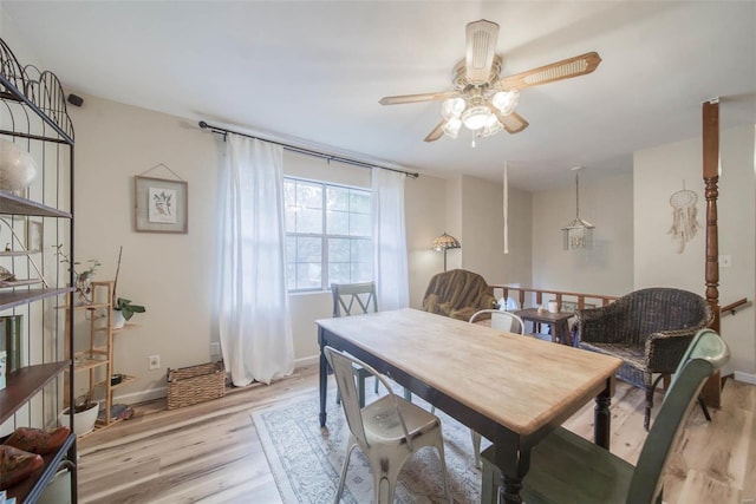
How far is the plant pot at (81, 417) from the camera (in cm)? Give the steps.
Edge pixels: (59, 418), (97, 418)
True span ≈ 25.4 cm
Span in pixels = 97 - 59 = 38 px
Focal length ≈ 290 px
Depth = focal length * true span / span in pixels = 290 * 25.4 / 38 = 193.8 cm
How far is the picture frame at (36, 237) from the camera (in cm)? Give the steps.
Edge pixels: (34, 219), (34, 250)
True span ≈ 18.4 cm
Span in pixels = 250 - 219 = 31 px
Depth = focal length * true span / span in pixels = 290 * 18.4 / 31 = 172.1 cm
